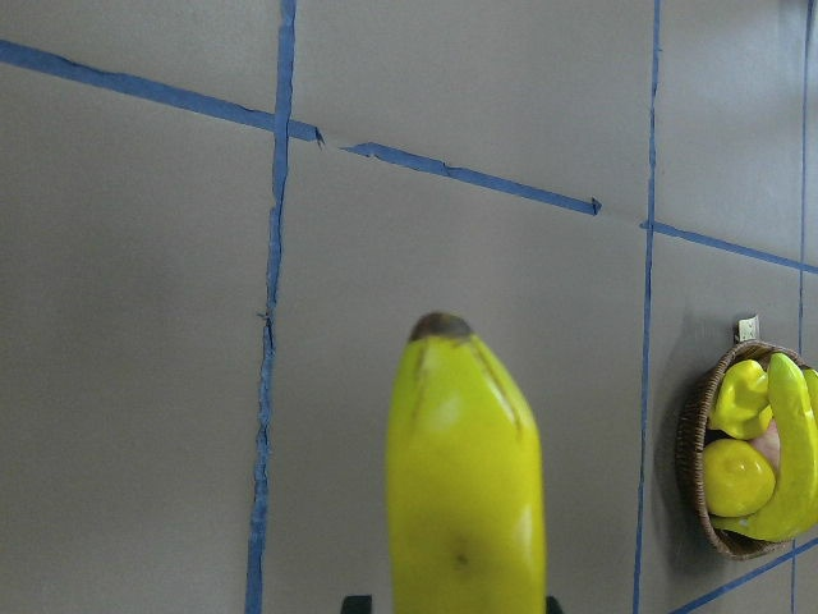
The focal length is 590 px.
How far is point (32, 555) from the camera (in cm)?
26.6
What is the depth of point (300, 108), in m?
0.348
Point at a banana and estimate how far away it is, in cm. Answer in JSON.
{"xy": [464, 461], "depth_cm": 12.0}
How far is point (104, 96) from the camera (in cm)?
28.4
